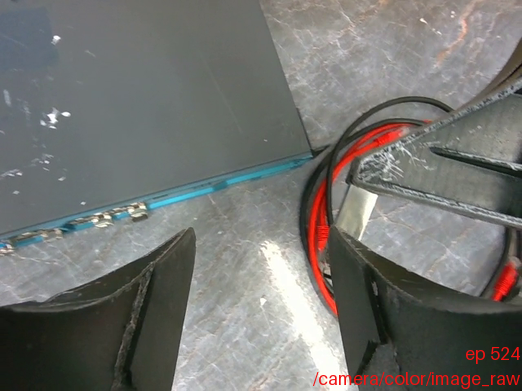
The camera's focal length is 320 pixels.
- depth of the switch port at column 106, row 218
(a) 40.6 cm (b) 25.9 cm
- (b) 25.9 cm
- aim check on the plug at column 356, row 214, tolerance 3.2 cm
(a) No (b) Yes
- (a) No
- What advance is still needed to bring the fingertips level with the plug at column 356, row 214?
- 0.9 cm
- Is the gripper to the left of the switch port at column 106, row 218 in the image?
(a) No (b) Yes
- (a) No
